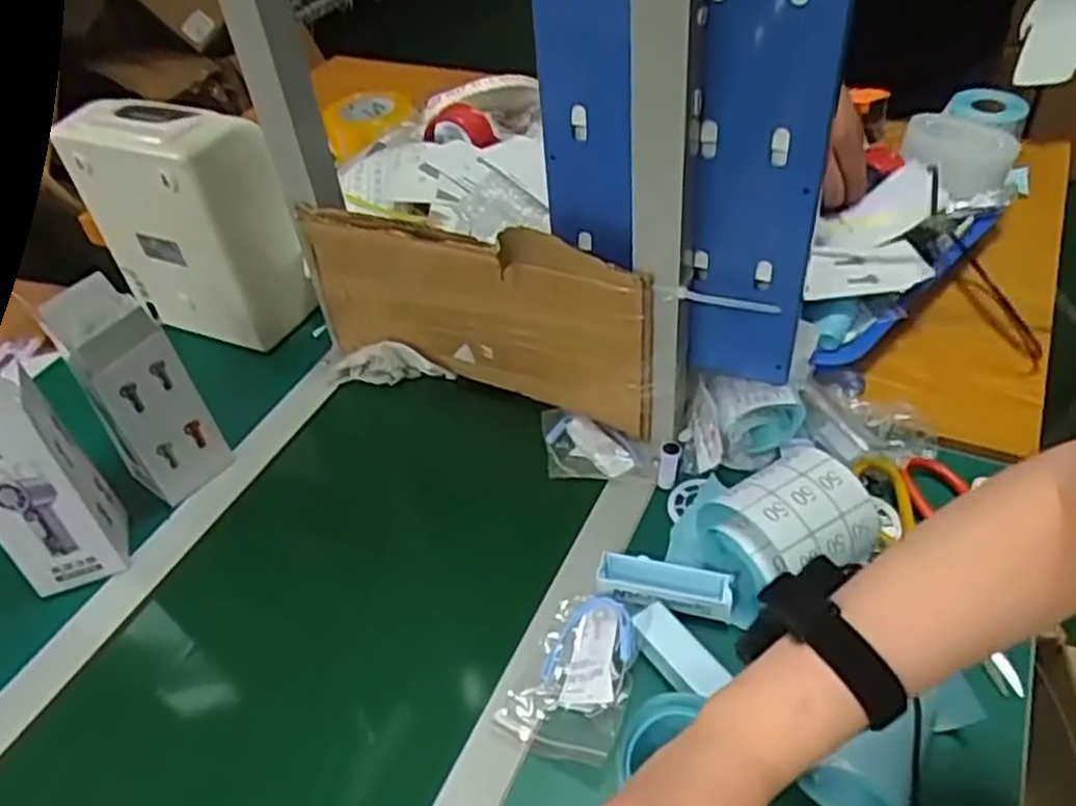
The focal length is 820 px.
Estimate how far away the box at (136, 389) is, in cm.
70.7
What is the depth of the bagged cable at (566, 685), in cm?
58.2
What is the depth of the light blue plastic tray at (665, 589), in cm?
61.5
